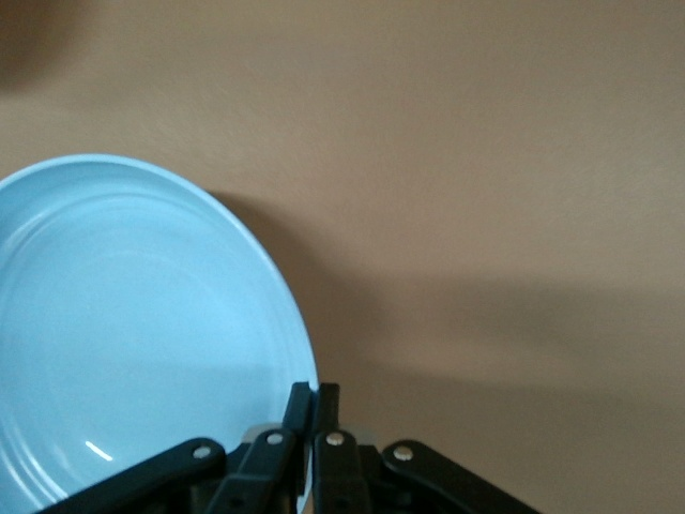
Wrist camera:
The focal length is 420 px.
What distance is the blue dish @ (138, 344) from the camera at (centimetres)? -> Approximately 18.4 centimetres.
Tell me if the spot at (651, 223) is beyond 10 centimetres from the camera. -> Yes.
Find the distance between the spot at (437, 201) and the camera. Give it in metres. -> Approximately 0.212 metres.
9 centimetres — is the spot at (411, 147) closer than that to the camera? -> No.
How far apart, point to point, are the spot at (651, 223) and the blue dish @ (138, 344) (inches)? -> Approximately 10.0 inches.
